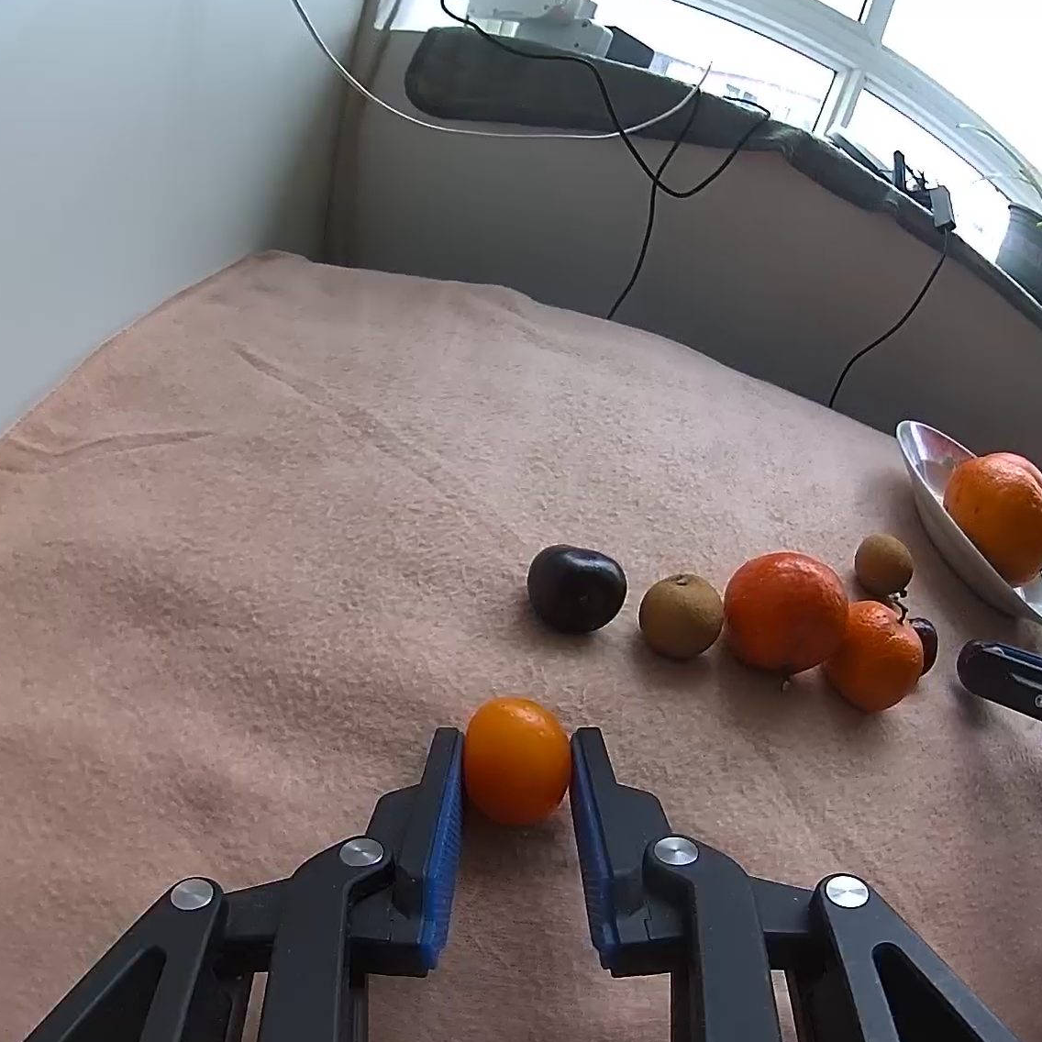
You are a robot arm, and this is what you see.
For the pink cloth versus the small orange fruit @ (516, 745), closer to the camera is the small orange fruit.
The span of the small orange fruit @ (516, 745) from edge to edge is 0.022 metres.
